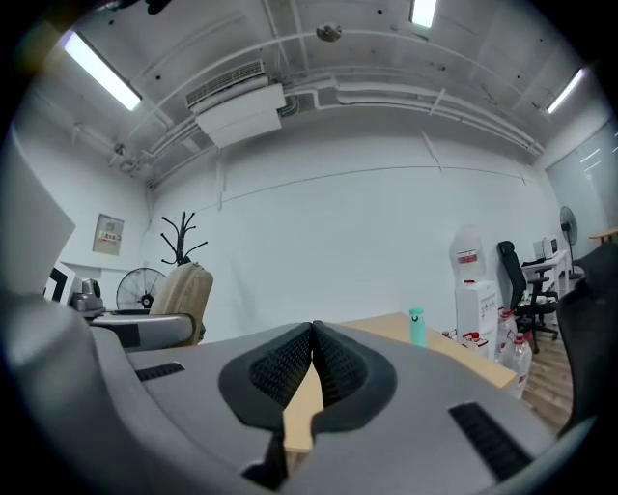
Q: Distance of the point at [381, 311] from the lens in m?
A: about 1.22 metres
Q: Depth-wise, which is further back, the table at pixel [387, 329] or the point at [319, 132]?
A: the point at [319, 132]
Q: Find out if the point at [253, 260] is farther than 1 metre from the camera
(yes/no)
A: yes
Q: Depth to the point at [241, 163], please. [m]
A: about 1.76 metres
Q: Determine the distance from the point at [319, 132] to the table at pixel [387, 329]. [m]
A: about 2.30 metres
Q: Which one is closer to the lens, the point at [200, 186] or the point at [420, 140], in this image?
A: the point at [420, 140]
